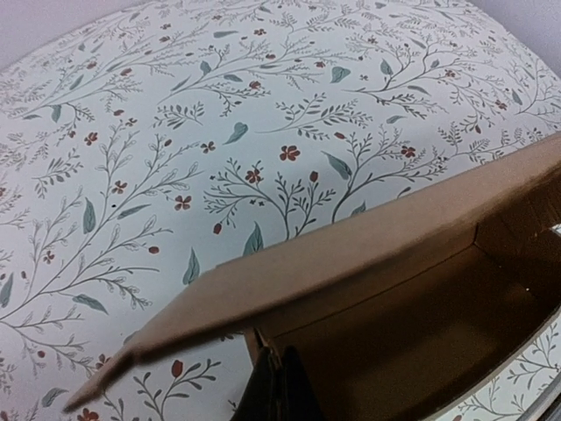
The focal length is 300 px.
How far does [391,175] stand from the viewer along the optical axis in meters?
0.230

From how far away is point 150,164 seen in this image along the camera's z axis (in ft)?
0.777

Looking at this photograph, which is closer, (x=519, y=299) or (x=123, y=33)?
(x=519, y=299)

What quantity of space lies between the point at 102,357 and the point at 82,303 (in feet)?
0.143

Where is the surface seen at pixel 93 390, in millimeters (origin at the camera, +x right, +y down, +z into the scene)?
(-127, 127, 152)

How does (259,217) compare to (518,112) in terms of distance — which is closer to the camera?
(259,217)

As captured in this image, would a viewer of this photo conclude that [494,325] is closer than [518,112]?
Yes

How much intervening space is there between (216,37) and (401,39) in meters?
0.243

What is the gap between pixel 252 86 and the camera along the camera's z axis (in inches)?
11.04

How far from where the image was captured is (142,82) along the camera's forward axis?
29.1 centimetres

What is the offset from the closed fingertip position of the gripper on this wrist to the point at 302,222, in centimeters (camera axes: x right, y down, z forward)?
(1.7, -4.1, 11.9)

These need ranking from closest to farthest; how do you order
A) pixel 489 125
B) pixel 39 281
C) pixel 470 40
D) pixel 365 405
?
pixel 365 405 → pixel 39 281 → pixel 489 125 → pixel 470 40

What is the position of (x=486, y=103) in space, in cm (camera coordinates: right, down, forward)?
(24.8, -12.2, 28.1)

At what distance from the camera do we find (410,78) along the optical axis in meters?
0.292

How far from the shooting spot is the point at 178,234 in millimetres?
207

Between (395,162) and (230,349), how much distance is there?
19.1cm

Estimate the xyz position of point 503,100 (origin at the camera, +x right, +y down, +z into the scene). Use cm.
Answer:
(28.4, -13.2, 28.6)

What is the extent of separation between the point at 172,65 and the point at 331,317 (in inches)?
12.03

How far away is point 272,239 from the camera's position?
0.206m

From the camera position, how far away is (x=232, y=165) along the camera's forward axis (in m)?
0.235

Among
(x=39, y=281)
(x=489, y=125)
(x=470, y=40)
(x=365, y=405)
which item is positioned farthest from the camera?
(x=470, y=40)

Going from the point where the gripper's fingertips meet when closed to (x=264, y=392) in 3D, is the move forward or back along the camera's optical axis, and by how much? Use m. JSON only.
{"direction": "back", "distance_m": 0.026}

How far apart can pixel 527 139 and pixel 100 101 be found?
490mm

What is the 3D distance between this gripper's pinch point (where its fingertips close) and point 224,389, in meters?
0.095

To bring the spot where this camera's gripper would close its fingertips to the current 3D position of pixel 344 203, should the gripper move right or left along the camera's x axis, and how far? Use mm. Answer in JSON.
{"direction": "right", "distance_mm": 50}

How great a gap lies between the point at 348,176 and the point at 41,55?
20.87 inches

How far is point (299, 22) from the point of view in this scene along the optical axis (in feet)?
1.134
